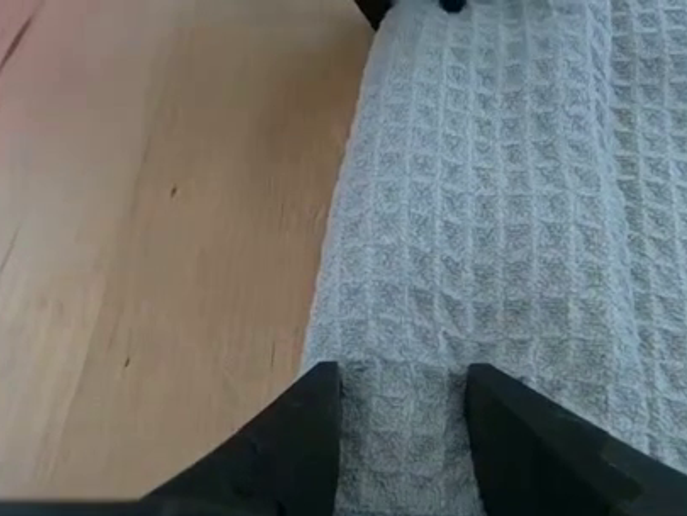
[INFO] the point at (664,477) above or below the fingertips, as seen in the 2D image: below
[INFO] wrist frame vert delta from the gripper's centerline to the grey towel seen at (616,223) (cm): up by 2.9
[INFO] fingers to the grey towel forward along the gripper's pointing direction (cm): 3.3
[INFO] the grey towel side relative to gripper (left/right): right
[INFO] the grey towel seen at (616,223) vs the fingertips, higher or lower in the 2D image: higher
